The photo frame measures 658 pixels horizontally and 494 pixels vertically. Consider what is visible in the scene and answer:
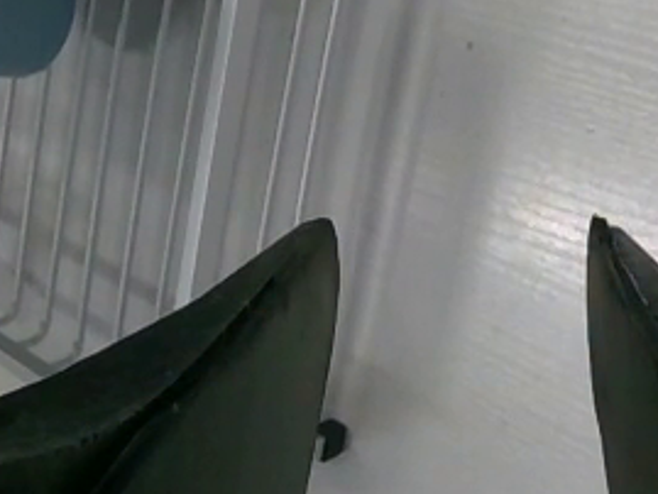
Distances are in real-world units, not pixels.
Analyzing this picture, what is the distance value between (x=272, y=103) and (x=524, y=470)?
18.4 centimetres

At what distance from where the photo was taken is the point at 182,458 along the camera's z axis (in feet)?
0.277

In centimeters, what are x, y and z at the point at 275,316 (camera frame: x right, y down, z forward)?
(-0.6, 0.8, 11.4)

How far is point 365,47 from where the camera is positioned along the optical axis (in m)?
0.385

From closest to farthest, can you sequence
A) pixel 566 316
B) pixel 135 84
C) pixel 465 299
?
pixel 566 316 < pixel 465 299 < pixel 135 84

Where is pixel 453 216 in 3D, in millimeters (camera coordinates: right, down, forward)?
(48, -12, 370)

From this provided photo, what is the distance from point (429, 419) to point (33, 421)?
32.3cm

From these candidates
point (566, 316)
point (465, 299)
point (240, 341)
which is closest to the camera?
point (240, 341)

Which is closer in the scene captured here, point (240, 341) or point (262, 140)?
point (240, 341)

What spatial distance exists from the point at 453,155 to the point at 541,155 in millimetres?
38

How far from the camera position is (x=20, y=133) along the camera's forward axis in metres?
0.538

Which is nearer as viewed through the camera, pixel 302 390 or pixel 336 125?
pixel 302 390

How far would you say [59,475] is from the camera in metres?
0.064

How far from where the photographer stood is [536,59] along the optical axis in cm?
33.7

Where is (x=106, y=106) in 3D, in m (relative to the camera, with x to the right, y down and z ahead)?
(-0.108, -0.070, 0.491)

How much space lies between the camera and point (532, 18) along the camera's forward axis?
0.335 meters

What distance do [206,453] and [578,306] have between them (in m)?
0.270

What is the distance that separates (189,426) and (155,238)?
403mm

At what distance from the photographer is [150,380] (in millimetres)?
91

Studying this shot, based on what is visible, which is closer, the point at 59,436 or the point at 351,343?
the point at 59,436

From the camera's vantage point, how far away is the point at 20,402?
0.089m

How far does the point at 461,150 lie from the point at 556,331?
0.077 meters

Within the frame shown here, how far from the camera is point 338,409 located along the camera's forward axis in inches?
16.66
